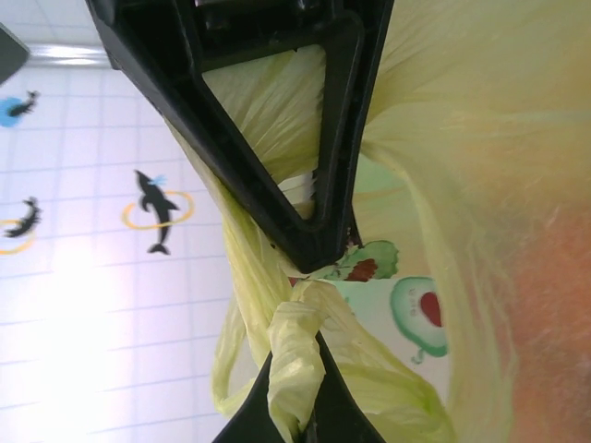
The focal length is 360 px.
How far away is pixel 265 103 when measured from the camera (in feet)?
0.300

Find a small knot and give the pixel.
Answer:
[305,300]

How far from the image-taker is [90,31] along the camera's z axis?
713 mm

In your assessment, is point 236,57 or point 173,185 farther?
point 173,185

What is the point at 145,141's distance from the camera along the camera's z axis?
2.399ft

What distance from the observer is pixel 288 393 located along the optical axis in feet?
0.209

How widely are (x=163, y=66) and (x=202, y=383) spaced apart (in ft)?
2.061

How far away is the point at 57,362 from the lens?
58.1 cm

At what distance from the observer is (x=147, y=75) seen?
68 mm

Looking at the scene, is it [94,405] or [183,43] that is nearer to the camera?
[183,43]

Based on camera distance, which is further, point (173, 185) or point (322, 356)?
point (173, 185)

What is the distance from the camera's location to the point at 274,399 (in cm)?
6.1

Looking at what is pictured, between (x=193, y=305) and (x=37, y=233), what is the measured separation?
307 mm

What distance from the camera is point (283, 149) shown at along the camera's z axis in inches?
3.85

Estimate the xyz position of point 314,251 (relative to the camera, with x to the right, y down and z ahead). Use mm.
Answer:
(6, 8, 102)

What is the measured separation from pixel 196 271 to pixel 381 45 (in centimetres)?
62.6

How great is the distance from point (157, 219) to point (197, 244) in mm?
90

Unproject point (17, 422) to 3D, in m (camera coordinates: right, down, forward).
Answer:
(-0.423, 0.303, 0.547)
